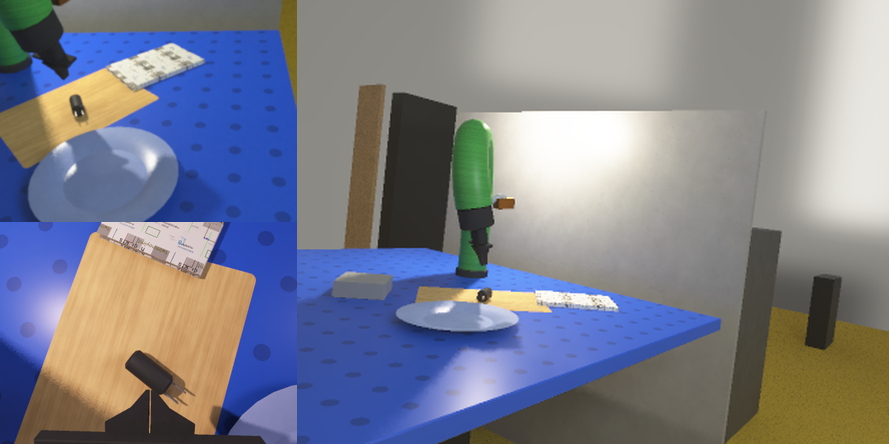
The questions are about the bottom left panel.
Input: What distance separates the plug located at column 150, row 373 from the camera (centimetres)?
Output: about 17.8 centimetres
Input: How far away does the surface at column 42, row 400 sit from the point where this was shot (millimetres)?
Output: about 206 millimetres
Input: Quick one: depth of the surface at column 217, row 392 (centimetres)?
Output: about 19.9 centimetres
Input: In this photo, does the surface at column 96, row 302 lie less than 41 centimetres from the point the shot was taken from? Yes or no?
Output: yes
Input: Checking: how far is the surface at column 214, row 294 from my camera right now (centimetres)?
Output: about 21.1 centimetres
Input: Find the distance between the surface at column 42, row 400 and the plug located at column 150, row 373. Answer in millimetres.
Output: about 128 millimetres
